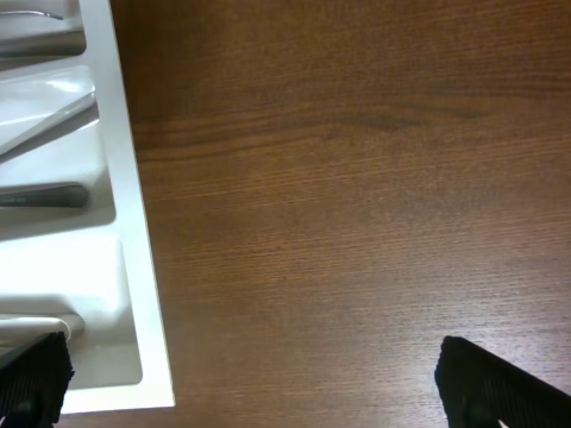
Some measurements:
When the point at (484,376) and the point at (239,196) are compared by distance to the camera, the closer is the point at (484,376).
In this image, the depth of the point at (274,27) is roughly 27.0 centimetres.
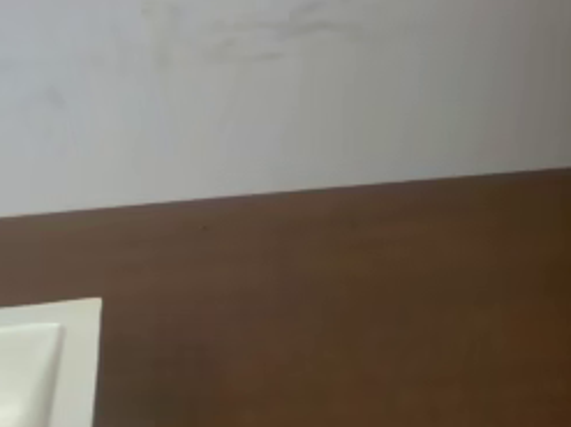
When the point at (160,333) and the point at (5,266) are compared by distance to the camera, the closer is the point at (160,333).
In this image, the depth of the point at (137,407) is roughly 39.0 centimetres.
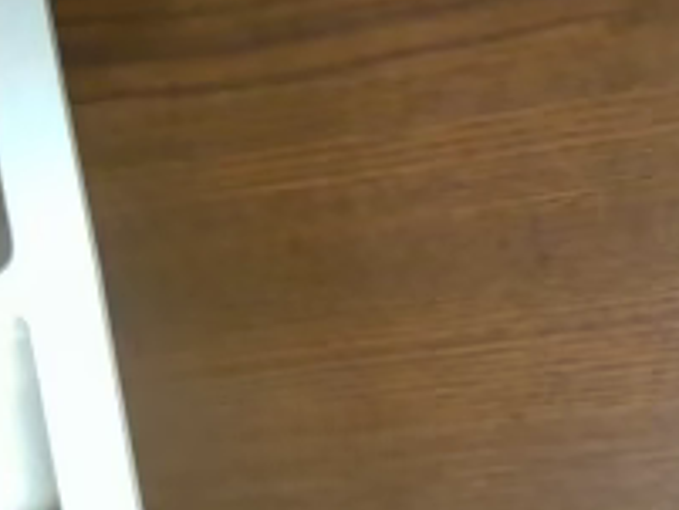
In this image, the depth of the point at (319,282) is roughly 28.5 centimetres.
